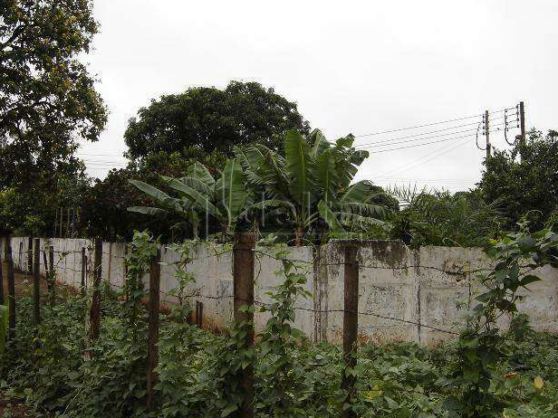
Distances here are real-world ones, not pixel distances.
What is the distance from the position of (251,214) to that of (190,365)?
26.8 feet

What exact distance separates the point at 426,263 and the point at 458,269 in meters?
0.56

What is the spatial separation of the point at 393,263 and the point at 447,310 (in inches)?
43.7

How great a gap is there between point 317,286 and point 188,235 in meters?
8.00

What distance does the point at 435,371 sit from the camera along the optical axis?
5.23 m

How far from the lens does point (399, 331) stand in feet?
27.3

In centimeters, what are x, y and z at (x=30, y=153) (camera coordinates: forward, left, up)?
(1412, 610, 137)

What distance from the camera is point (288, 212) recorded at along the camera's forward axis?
1286 centimetres

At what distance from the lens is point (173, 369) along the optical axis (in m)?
4.61

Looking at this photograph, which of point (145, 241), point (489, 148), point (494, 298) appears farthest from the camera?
point (489, 148)

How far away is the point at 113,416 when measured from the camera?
513 cm

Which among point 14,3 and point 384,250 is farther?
point 14,3

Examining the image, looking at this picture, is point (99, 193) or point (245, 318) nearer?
point (245, 318)

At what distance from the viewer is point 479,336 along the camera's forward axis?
2946 mm

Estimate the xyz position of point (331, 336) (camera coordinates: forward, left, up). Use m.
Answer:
(8.02, -0.73, -1.76)

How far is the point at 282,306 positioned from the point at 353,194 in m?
9.59

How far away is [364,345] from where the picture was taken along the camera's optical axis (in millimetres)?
8067

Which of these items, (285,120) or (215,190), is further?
(285,120)

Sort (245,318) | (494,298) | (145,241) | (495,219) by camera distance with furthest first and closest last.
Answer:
(495,219), (145,241), (245,318), (494,298)

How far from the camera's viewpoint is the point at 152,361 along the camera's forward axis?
5.05 metres

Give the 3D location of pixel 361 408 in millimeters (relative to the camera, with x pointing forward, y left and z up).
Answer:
(3686, -528, -1273)

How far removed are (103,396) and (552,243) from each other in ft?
13.5

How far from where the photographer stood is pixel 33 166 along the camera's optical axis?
14.3m
